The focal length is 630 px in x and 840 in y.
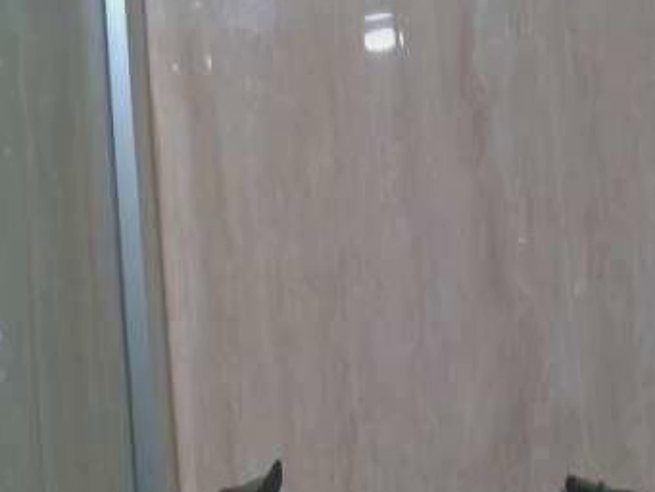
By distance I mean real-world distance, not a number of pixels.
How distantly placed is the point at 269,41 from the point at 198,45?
3.02 inches

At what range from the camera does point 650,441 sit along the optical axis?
0.55 metres

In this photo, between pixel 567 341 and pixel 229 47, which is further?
pixel 229 47

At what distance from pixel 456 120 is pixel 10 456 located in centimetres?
51.4

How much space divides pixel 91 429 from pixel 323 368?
8.89 inches

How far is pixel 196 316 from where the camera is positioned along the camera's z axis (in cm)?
64.3

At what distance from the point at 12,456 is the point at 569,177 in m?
0.59

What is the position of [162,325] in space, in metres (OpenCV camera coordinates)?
(-0.166, 0.063, 0.642)

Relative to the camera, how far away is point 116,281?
624 millimetres

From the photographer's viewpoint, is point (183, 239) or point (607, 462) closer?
point (607, 462)

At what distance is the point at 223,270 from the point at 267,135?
0.12m

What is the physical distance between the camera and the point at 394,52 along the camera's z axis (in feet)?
2.17

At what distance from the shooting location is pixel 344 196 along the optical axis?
2.111 feet

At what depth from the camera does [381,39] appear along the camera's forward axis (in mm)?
665

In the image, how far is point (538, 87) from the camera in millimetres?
630

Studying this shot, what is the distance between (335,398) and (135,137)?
0.28 metres

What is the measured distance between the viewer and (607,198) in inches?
23.55

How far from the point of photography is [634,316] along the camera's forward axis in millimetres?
573

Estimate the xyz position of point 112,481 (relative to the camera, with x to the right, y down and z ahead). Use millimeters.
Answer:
(-204, 170, 602)

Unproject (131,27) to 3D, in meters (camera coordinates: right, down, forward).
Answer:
(-0.200, -0.166, 0.676)

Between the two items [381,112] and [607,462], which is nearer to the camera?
[607,462]
